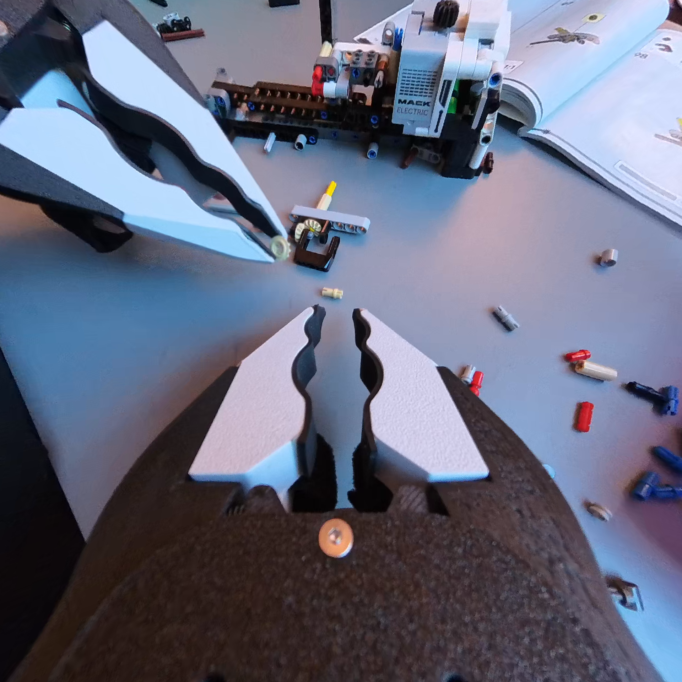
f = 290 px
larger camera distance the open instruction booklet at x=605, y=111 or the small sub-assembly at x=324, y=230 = open instruction booklet
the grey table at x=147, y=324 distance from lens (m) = 0.178
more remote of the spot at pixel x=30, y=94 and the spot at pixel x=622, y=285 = spot at pixel x=622, y=285
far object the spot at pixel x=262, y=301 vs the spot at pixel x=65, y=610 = spot at pixel x=262, y=301
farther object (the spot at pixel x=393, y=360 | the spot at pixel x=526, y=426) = spot at pixel x=526, y=426
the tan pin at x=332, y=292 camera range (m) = 0.176
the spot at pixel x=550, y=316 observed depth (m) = 0.169
